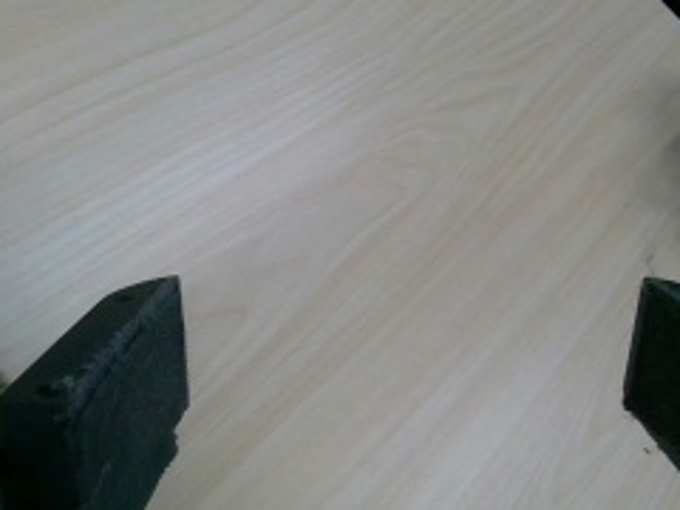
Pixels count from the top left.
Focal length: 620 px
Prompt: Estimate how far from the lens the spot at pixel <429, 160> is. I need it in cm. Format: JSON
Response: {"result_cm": 35.3}

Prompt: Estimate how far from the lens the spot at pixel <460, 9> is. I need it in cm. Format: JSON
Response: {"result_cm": 41.6}

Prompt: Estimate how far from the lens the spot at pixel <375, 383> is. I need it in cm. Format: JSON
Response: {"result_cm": 28.6}

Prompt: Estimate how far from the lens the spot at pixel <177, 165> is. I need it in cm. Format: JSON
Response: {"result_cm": 29.6}

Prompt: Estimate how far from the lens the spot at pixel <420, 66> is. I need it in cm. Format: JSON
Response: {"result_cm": 38.0}

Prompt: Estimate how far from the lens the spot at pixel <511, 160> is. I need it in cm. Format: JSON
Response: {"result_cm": 37.5}

